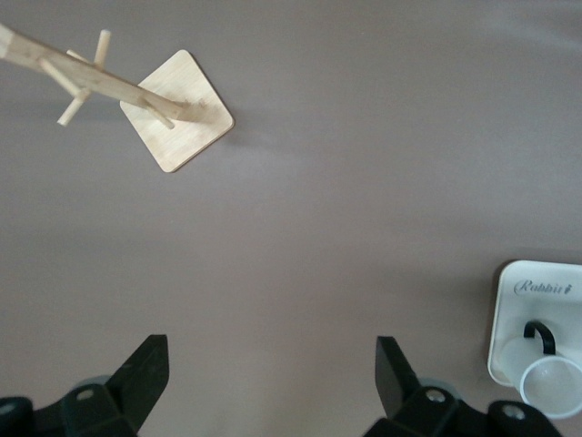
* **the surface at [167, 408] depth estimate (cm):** 70.9
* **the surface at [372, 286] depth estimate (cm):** 62.4
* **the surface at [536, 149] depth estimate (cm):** 56.2
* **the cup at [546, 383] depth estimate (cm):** 55.8
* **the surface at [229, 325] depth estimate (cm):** 66.9
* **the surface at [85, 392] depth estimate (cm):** 10.5
